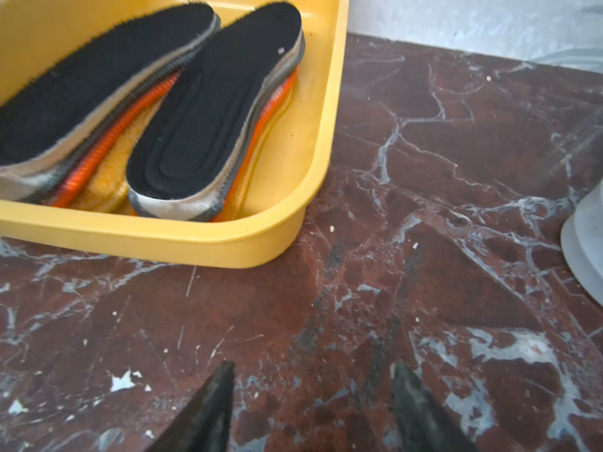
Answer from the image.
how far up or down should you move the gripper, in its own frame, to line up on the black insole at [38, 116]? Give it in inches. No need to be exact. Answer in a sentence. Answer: The up/down offset of the black insole at [38, 116] from the tool axis, in the gripper's frame, is 3 in up.
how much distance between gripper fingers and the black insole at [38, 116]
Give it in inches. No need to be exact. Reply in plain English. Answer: Straight-line range from the fingertips to the black insole at [38, 116]: 9 in.
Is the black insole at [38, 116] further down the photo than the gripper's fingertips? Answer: No.
